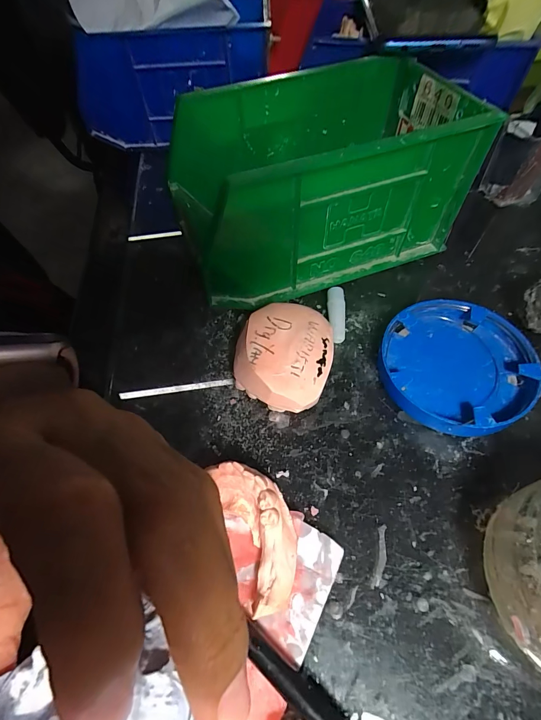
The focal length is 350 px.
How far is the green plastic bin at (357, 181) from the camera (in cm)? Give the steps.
Endpoints: (167, 183), (506, 115)
Actual span ≈ 22.2 cm
Apparent span = √((506 - 167)² + (183 - 115)²) = 346 px
Depth = focal length · actual span / apparent span = 350 · 22.2 / 346 = 22.5 cm
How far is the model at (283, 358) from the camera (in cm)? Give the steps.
Endpoints: (283, 303), (283, 412)
Actual span ≈ 6.0 cm
Apparent span = 412 - 303 = 109 px
Depth = focal length · actual span / apparent span = 350 · 6.0 / 109 = 19.3 cm
